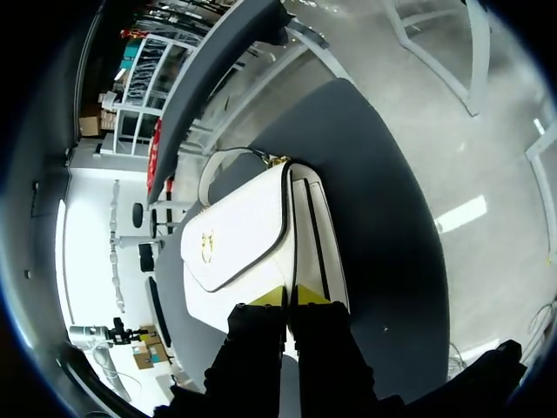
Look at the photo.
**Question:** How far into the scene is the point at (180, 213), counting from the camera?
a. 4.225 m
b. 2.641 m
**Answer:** b

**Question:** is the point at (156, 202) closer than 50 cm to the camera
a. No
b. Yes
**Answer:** a

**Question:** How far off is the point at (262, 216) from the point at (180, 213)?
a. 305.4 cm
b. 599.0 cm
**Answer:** a

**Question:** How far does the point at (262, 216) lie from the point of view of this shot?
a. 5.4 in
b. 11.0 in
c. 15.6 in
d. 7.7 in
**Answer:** a

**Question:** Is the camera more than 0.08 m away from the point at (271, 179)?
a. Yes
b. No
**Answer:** a

